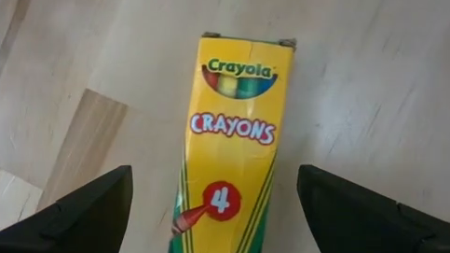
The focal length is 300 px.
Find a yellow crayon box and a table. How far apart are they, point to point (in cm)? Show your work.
Yellow crayon box: pixel (234, 153), depth ≈ 11.3 cm
Table: pixel (392, 64), depth ≈ 12.1 cm
Gap across the image ≈ 7.4 cm
Depth gap = 12.1 - 11.3 = 0.8 cm
Distance = sqrt(gap across the image^2 + depth gap^2) = sqrt(7.4^2 + 0.8^2) = 7.4 cm
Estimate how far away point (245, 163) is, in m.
0.112
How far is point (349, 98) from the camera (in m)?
0.123
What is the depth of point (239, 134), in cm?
11.3
